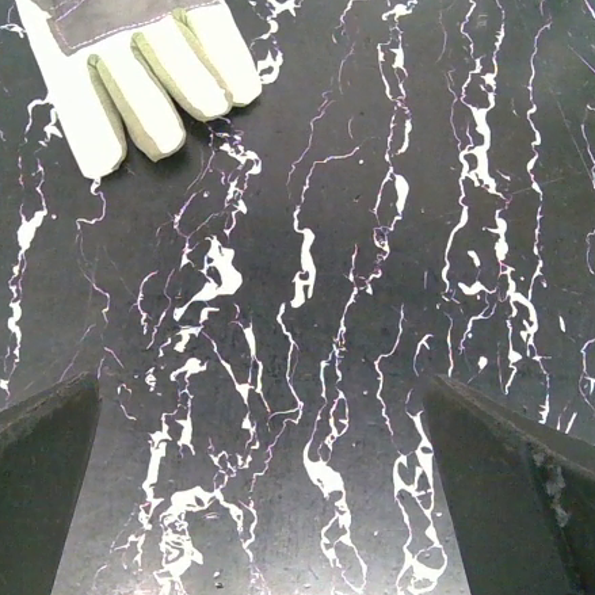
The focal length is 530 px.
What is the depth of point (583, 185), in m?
0.357
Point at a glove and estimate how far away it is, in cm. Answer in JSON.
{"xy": [115, 50], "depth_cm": 35.1}
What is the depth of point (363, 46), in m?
0.372
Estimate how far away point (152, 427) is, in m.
0.318
